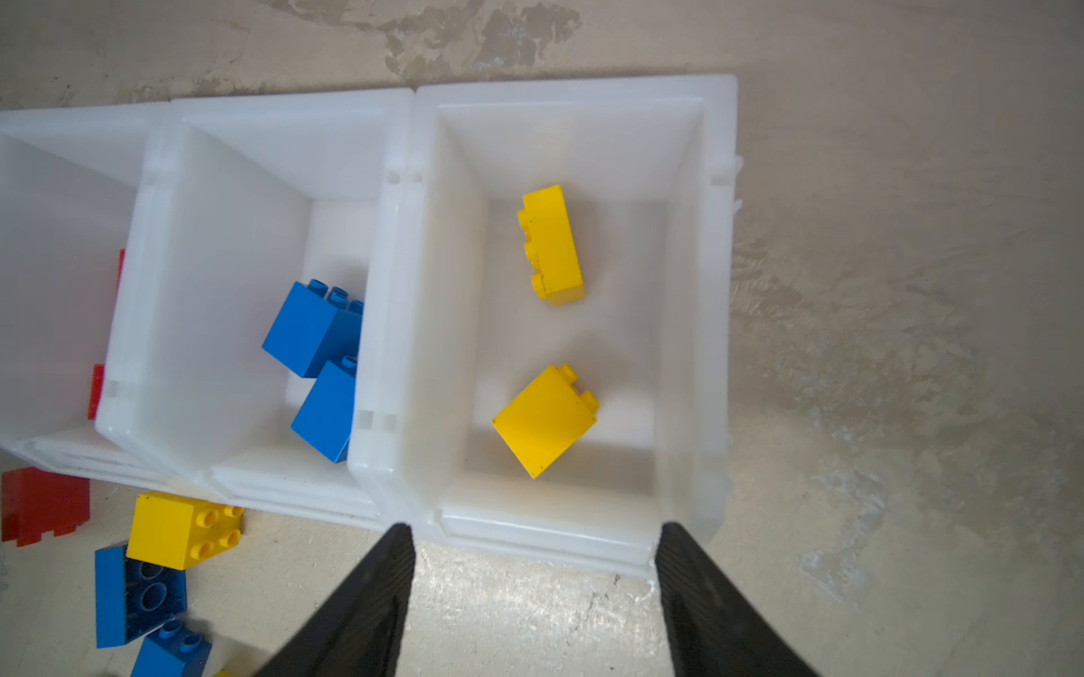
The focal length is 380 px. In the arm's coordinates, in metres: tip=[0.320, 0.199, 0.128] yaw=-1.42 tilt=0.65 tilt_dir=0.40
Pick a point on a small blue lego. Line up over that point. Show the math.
Small blue lego: pixel (314, 334)
Going straight down, the gripper lands at: (571, 470)
Error right in the image ≈ -0.129 m
Error up in the image ≈ 0.066 m
Image right, in the arm's axes = (cos(yaw), sin(yaw)) = (cos(-1.42), sin(-1.42)) = (0.150, -0.989)
Image up, in the arm's axes = (-sin(yaw), cos(yaw)) = (0.989, 0.150)
Move = error right * image right + error up * image up = -0.129 * (0.150, -0.989) + 0.066 * (0.989, 0.150) = (0.046, 0.137) m
Target = tip + move = (0.320, 0.199) + (0.046, 0.137) = (0.366, 0.336) m
Distance to move = sqrt(0.046^2 + 0.137^2) = 0.145 m
Lined up before the move (within 0.02 m)? 0.145 >= 0.02, so no
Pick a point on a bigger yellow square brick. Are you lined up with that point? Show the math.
Bigger yellow square brick: pixel (182, 530)
Going straight down, the gripper lands at: (571, 470)
Error right in the image ≈ -0.209 m
Error up in the image ≈ -0.029 m
Image right, in the arm's axes = (cos(yaw), sin(yaw)) = (cos(-1.42), sin(-1.42)) = (0.150, -0.989)
Image up, in the arm's axes = (-sin(yaw), cos(yaw)) = (0.989, 0.150)
Move = error right * image right + error up * image up = -0.209 * (0.150, -0.989) + (-0.029) * (0.989, 0.150) = (-0.060, 0.202) m
Target = tip + move = (0.320, 0.199) + (-0.060, 0.202) = (0.260, 0.401) m
Distance to move = sqrt((-0.060)^2 + 0.202^2) = 0.211 m
Lined up (within 0.02 m)? 0.211 >= 0.02, so no
